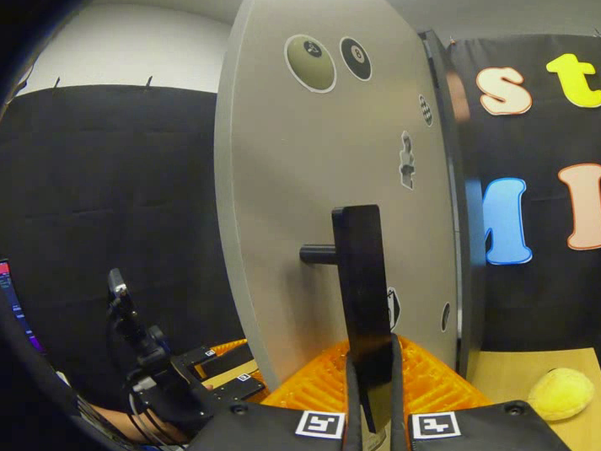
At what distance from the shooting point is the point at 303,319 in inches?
5.02

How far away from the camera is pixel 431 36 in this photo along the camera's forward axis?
315 mm

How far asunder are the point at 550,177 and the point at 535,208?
4.97 inches

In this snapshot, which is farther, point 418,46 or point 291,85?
point 418,46

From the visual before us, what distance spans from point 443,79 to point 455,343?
488mm

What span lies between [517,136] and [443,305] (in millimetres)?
715

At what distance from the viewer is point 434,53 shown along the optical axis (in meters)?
0.316

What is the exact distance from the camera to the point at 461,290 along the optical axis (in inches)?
13.41

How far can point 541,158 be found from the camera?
543 mm

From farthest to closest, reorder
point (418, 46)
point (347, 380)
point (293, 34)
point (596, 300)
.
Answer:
point (596, 300) > point (418, 46) > point (293, 34) > point (347, 380)

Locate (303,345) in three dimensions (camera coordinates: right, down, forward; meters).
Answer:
(-0.002, 0.068, 0.125)

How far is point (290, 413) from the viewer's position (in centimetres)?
6.8

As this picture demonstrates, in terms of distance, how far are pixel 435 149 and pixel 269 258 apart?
28.8 cm

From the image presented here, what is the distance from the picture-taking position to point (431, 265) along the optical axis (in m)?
0.264

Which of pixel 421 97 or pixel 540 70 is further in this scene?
pixel 540 70

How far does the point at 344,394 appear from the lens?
0.083m

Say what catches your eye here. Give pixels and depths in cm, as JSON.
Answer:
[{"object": "cabinet door", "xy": [333, 195], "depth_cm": 15.3}]

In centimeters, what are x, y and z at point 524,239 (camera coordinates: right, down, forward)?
(66.2, 5.1, 59.8)
